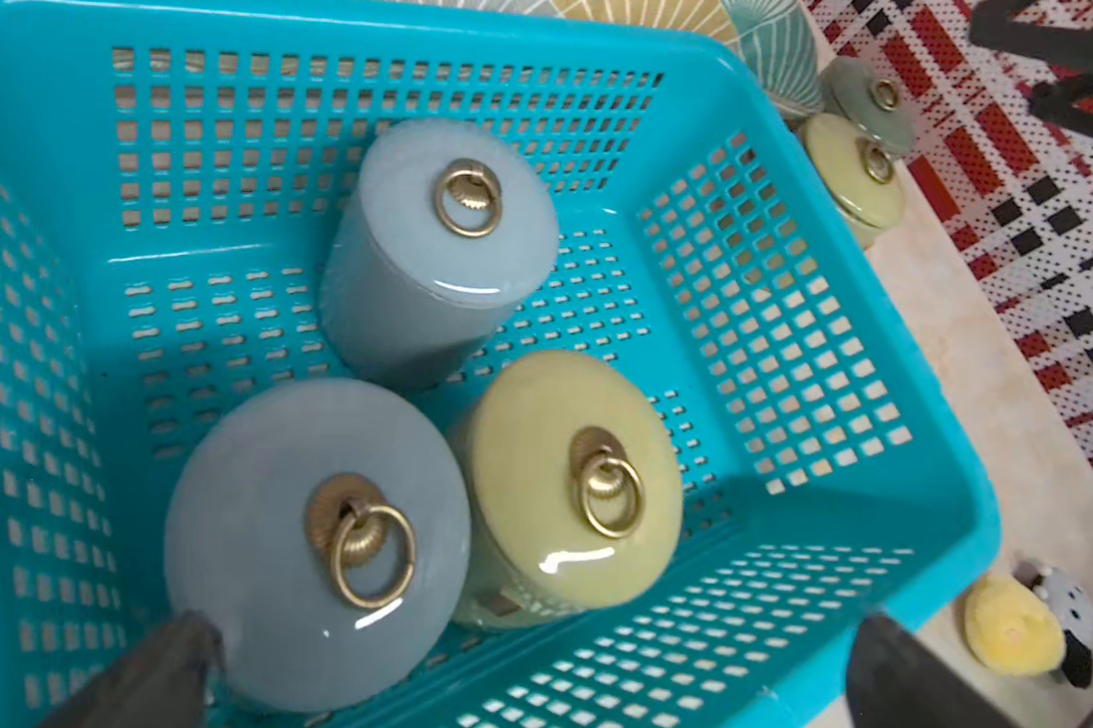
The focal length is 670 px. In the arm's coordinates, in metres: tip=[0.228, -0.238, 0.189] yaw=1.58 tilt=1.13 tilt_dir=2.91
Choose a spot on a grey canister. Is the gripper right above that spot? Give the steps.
Grey canister: pixel (321, 507)
Going straight down, the gripper lands at: (348, 699)
Offset right in the picture ≈ -0.015 m
Offset up in the picture ≈ 0.039 m
Picture right, in the arm's axes = (cos(yaw), sin(yaw)) = (cos(1.58), sin(1.58)) = (-0.009, 1.000)
Picture up, in the arm's axes = (-sin(yaw), cos(yaw)) = (-1.000, -0.009)
Move = offset right * picture right + offset up * picture up = -0.015 * (-0.009, 1.000) + 0.039 * (-1.000, -0.009) = (-0.039, -0.015) m
Target = tip + move = (0.228, -0.238) + (-0.039, -0.015) = (0.189, -0.253) m
Length of the move = sqrt((-0.039)^2 + (-0.015)^2) = 0.042 m
Lined up (within 0.02 m)? 0.042 >= 0.02, so no
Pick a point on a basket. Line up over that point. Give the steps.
Basket: pixel (135, 128)
Going straight down, the gripper lands at: (348, 699)
Offset right in the picture ≈ -0.093 m
Offset up in the picture ≈ 0.161 m
Picture right, in the arm's axes = (cos(yaw), sin(yaw)) = (cos(1.58), sin(1.58)) = (-0.009, 1.000)
Picture up, in the arm's axes = (-sin(yaw), cos(yaw)) = (-1.000, -0.009)
Move = offset right * picture right + offset up * picture up = -0.093 * (-0.009, 1.000) + 0.161 * (-1.000, -0.009) = (-0.160, -0.094) m
Target = tip + move = (0.228, -0.238) + (-0.160, -0.094) = (0.068, -0.332) m
Length of the move = sqrt((-0.160)^2 + (-0.094)^2) = 0.186 m
Lined up already (within 0.02 m)? 0.186 >= 0.02, so no
